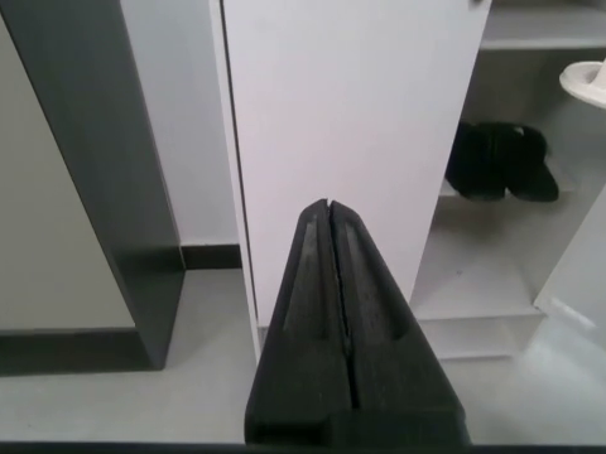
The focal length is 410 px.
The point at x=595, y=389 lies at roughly 72 centimetres from the camera.
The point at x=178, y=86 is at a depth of 67 centimetres.
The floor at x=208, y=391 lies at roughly 70 centimetres from the camera.
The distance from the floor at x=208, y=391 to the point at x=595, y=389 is 68 centimetres.
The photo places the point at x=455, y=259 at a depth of 75 centimetres.
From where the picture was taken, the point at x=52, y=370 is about 71 centimetres away.
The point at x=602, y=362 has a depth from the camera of 75 centimetres.
